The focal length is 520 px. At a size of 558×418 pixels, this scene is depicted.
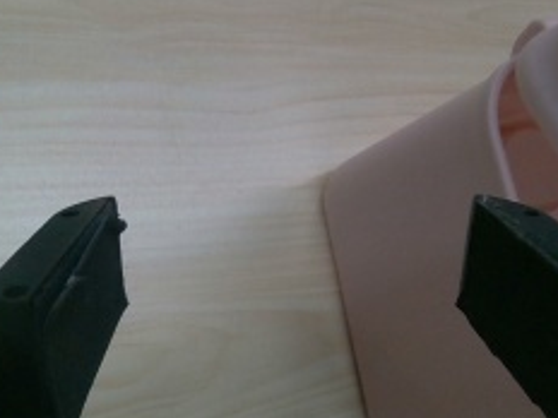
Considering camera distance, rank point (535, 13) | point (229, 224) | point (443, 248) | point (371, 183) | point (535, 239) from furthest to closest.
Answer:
1. point (535, 13)
2. point (229, 224)
3. point (371, 183)
4. point (443, 248)
5. point (535, 239)

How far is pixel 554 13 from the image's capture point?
0.36 meters

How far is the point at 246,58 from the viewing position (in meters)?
0.27

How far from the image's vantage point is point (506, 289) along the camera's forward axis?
0.09 meters

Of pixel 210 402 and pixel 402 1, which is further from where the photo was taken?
pixel 402 1

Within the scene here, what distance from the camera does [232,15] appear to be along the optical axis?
268 mm

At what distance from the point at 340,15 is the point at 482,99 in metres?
0.15

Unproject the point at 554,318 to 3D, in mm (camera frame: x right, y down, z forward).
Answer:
(40, 16, 79)

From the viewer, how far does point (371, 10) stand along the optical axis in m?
0.30

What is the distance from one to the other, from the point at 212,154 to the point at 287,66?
0.07m

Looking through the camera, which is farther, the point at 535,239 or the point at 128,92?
the point at 128,92

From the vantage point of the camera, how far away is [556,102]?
0.489 feet

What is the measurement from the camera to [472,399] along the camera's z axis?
0.620ft

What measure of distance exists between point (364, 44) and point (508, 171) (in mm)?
161

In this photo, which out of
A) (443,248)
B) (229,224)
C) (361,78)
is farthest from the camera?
(361,78)

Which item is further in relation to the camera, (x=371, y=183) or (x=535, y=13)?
(x=535, y=13)

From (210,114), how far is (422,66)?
13.4 centimetres

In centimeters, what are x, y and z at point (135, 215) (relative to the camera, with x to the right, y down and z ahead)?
(-6.6, 0.3, 23.5)

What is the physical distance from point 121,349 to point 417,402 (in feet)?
0.41

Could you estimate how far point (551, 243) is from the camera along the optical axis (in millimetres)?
83

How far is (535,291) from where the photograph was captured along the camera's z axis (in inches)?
3.24

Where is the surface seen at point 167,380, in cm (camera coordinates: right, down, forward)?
(-5.0, 7.6, 22.9)
